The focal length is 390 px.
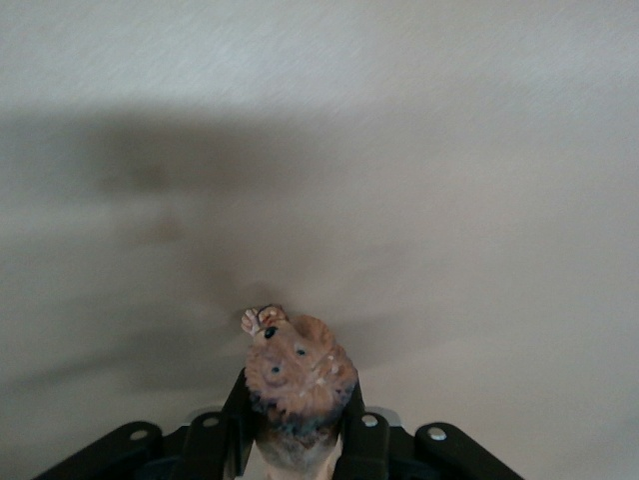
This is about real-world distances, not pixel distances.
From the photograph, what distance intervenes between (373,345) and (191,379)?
3.52 inches

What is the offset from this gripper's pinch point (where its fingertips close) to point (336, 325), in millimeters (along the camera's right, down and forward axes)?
(17, -23, 23)

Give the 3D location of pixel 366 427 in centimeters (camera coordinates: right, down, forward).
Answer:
(1.3, 5.4, 11.4)

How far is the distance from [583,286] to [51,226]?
0.888 ft

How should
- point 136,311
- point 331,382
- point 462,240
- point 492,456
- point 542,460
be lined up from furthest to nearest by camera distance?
point 542,460
point 462,240
point 136,311
point 331,382
point 492,456

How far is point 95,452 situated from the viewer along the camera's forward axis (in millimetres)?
100

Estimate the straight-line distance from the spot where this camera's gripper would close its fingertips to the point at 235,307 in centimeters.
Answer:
4.5

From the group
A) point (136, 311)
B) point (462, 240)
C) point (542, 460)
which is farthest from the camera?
point (542, 460)

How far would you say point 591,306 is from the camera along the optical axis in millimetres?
235

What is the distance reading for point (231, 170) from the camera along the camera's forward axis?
0.152 meters

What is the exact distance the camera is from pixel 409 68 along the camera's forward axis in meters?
0.158

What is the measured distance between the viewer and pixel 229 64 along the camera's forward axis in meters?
0.139

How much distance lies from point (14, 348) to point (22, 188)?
0.210 feet

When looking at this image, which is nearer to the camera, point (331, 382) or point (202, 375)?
point (331, 382)

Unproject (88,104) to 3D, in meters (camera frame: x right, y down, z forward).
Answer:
(-0.080, -0.048, 0.131)

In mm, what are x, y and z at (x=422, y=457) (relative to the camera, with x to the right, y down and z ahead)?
(27, 58, 105)

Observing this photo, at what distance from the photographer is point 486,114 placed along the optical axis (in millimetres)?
175

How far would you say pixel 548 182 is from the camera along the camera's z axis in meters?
0.197

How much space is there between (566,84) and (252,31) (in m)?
0.148

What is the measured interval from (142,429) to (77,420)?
82 mm

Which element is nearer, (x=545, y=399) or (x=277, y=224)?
(x=277, y=224)

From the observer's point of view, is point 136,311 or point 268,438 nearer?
point 268,438

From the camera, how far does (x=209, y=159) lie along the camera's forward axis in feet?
0.485

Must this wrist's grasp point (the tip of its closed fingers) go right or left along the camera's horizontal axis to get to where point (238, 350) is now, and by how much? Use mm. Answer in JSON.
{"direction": "left", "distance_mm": 28}

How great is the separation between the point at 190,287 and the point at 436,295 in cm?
12.1

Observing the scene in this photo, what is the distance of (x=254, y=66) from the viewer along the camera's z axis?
0.466 feet

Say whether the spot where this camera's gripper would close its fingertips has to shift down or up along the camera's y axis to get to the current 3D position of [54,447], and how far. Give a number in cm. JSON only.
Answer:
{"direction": "down", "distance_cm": 2.6}
